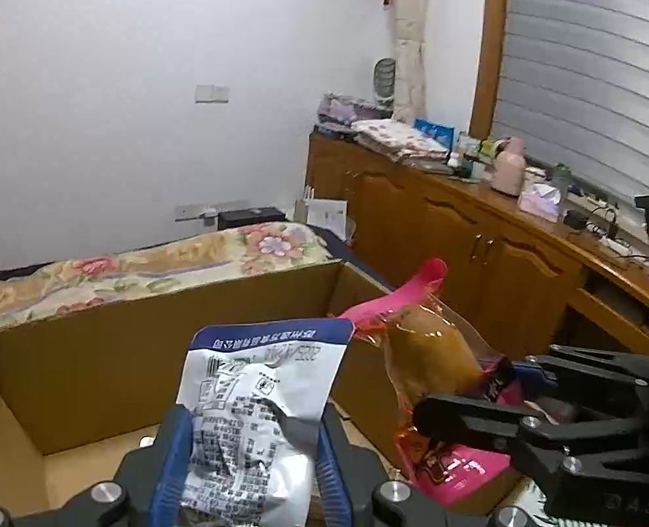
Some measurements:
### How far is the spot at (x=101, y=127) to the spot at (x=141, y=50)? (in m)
0.40 metres

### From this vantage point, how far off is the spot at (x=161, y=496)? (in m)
0.07 metres

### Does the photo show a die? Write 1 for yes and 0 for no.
0

